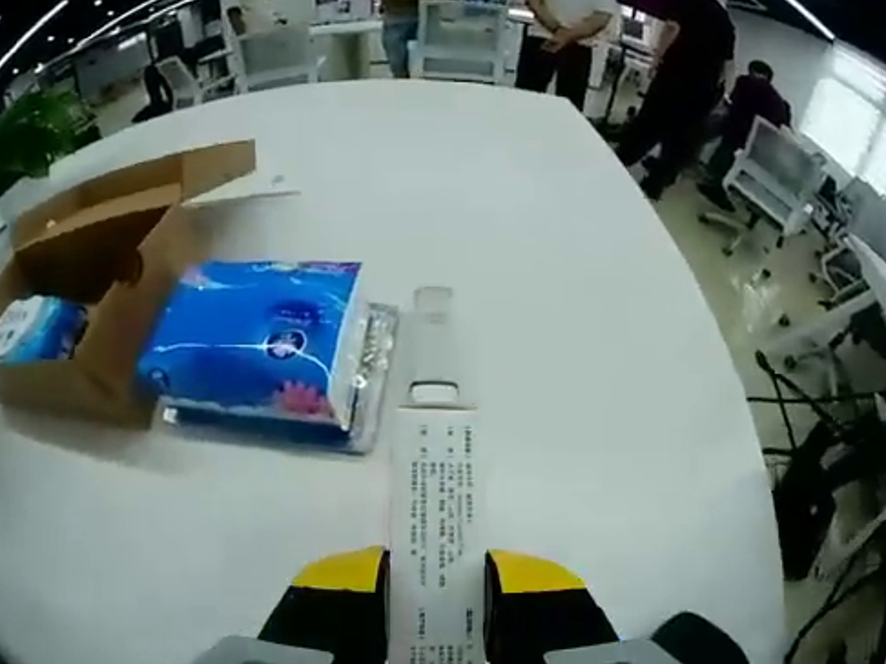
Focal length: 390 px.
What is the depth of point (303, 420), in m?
0.21
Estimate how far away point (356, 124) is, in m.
0.52
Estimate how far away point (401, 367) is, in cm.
25.8
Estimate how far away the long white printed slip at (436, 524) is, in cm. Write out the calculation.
Actual span ≈ 2.4 cm
Edge pixels: (391, 524), (481, 525)
Span in the image = √((481 - 391)² + (525 - 524)²) = 90 px
Depth = focal length · actual span / span in the image = 390 · 2.4 / 90 = 10.4 cm
